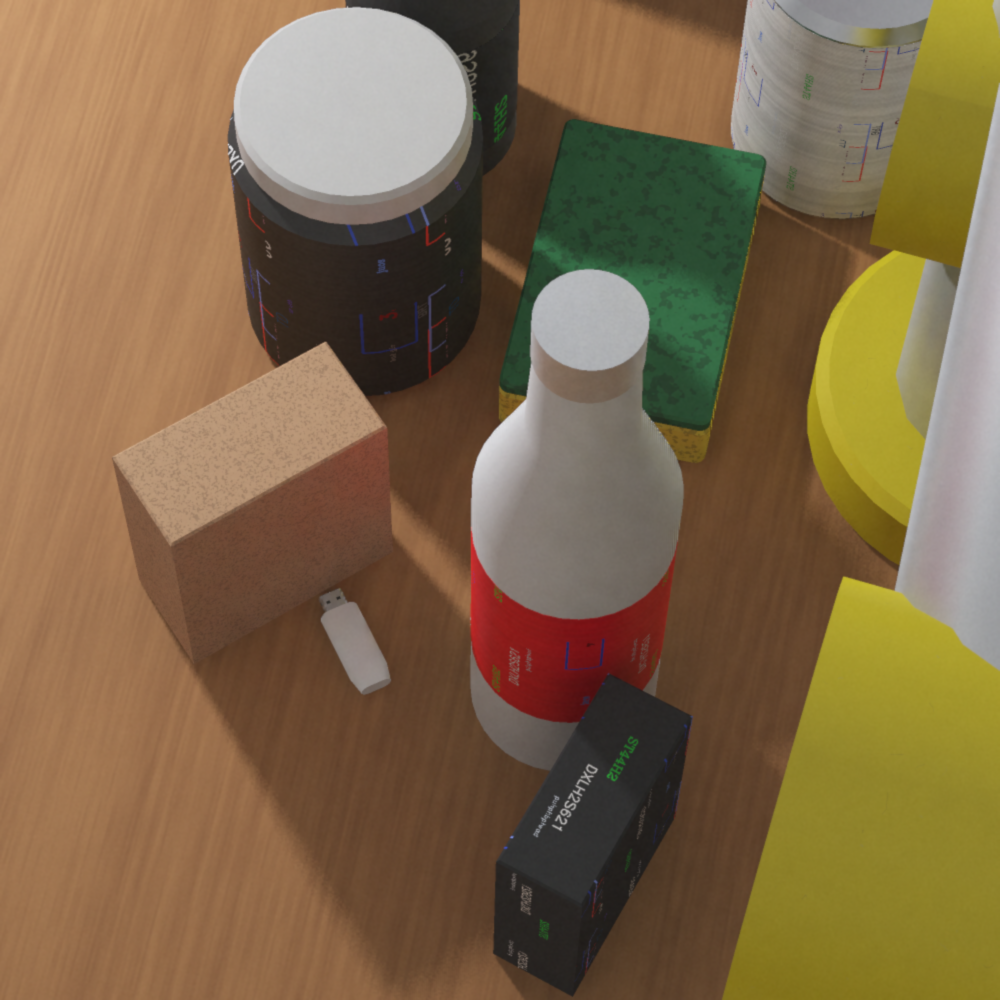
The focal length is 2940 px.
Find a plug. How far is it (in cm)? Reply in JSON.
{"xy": [354, 642], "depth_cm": 95.4}
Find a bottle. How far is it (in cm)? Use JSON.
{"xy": [571, 524], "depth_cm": 80.4}
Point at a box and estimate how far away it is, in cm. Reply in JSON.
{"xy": [258, 501], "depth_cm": 89.0}
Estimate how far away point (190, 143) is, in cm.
105.1
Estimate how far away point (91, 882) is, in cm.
92.3
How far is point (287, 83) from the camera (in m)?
0.916
